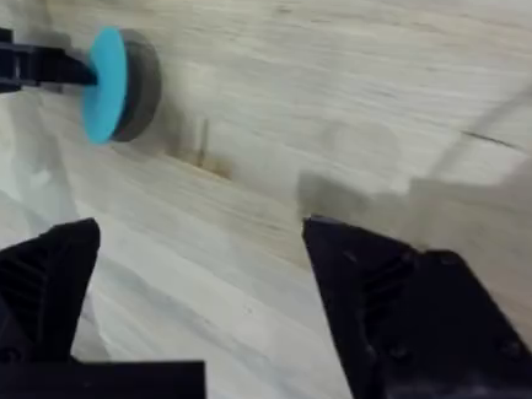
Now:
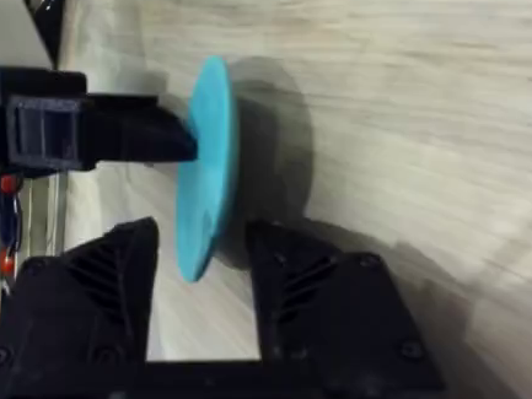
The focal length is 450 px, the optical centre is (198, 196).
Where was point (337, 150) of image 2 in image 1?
[169, 71]
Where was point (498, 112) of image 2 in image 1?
[223, 52]
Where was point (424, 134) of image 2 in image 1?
[202, 61]
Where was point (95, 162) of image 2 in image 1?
[41, 82]
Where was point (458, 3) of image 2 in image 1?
[210, 11]
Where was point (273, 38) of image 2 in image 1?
[137, 18]
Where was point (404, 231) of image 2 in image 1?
[197, 101]
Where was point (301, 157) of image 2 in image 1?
[153, 76]
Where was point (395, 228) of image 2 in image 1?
[193, 101]
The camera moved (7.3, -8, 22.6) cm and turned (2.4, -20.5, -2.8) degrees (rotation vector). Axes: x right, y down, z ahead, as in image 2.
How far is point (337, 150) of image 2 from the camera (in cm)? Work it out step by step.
In image 1: (169, 71)
Lens distortion: small
Corrected for the turn = (169, 71) rotated by (-2.4, 20.5, 2.8) degrees = (339, 89)
Disparity in y = 89 − 150 = -61 px
Pixels from centre = 89 − 196 = -107 px
Depth = (focal length × move down − pixels from centre × move ahead) ÷ disparity = (450 × (-8) − (-107) × 22.6) ÷ (-61) = (-3600 − (-2418.2)) ÷ (-61) = -1181.8 ÷ (-61) = 19.4 cm
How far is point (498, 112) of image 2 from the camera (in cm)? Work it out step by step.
In image 1: (223, 52)
Lens distortion: small
Corrected for the turn = (223, 52) rotated by (-2.4, 20.5, 2.8) degrees = (401, 66)
Disparity in x = 401 − 498 = -97 px
Pixels from centre = 401 − 198 = 203 px
Depth = (focal length × move right − pixels from centre × move ahead) ÷ disparity = (450 × 7.3 − 203 × 22.6) ÷ (-97) = (3285 − 4587.8) ÷ (-97) = -1302.8 ÷ (-97) = 13.4 cm
